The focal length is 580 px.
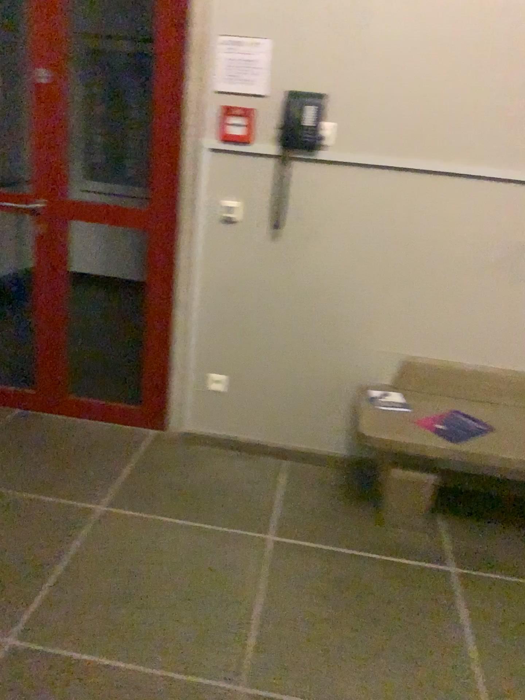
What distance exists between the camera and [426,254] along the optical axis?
248 cm

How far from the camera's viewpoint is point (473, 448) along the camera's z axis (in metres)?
2.18

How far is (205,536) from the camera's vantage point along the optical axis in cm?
221

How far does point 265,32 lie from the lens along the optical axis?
2.29 meters

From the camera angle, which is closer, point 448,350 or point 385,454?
point 385,454

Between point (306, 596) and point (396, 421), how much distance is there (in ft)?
2.41

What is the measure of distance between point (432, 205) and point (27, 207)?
1782mm

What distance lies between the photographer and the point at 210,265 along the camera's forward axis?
8.56ft

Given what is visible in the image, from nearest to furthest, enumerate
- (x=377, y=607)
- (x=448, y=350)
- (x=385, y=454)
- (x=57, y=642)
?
(x=57, y=642), (x=377, y=607), (x=385, y=454), (x=448, y=350)

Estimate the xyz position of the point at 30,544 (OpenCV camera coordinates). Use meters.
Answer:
(-0.82, 0.72, 2.08)

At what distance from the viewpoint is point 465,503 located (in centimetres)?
260

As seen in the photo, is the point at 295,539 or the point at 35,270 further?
the point at 35,270

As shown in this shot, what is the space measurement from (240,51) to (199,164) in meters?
0.46

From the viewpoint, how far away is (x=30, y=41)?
8.05 feet

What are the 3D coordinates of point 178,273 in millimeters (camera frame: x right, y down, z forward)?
(-378, -311, 2637)

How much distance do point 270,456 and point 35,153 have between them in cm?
176

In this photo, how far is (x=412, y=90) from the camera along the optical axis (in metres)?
2.28

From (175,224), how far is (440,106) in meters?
1.19

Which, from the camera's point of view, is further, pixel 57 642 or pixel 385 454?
pixel 385 454

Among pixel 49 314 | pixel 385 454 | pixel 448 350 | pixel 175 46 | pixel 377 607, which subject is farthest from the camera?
pixel 49 314

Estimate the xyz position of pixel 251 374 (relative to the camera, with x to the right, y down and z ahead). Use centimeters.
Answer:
(-5, 15, 275)

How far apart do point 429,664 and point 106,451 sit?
63.9 inches

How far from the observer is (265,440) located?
285 cm
